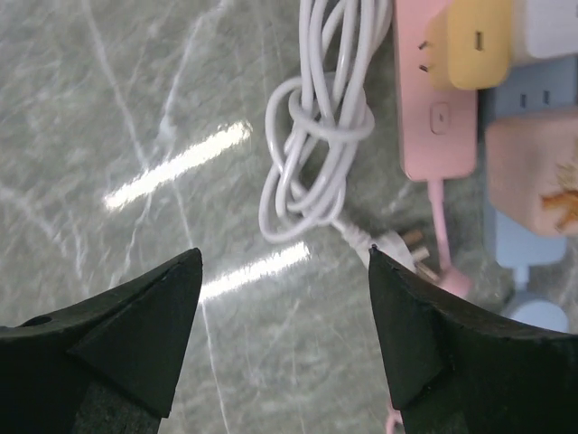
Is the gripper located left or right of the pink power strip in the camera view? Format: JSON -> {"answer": "left"}
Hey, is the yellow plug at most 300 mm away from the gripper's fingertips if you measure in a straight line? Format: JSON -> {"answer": true}
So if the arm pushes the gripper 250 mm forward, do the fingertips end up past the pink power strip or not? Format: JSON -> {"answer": true}
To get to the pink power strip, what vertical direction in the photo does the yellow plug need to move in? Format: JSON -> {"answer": "down"}
